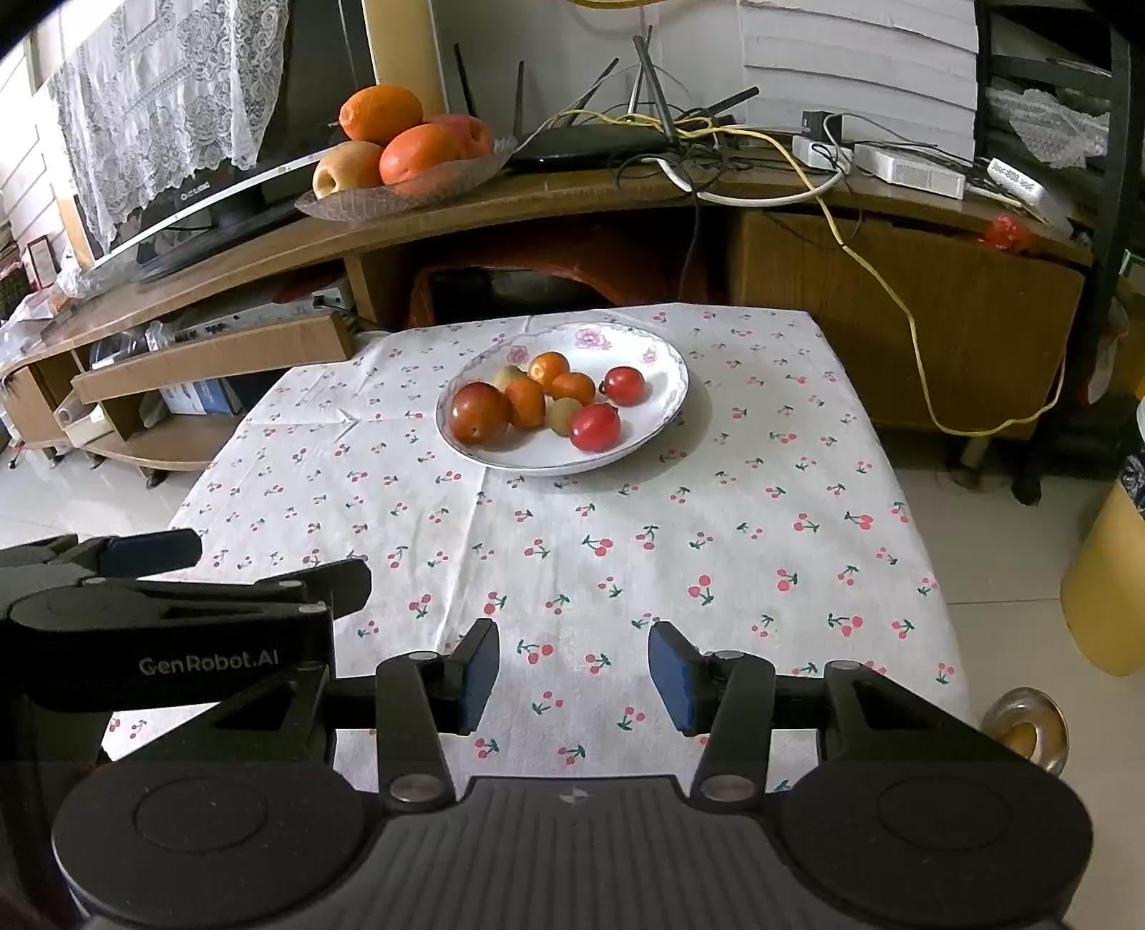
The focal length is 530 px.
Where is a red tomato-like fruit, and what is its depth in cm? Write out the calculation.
Position in the image: (594, 431)
Opposite edges: (570, 428), (620, 428)
Span in the image = 620 - 570 = 50 px
Actual span ≈ 3.2 cm
Depth = focal length × actual span / span in the image = 530 × 3.2 / 50 = 33.9 cm
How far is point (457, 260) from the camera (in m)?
0.552
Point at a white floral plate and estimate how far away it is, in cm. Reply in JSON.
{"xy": [594, 347], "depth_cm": 42.5}
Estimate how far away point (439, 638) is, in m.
0.274
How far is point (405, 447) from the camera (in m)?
0.402
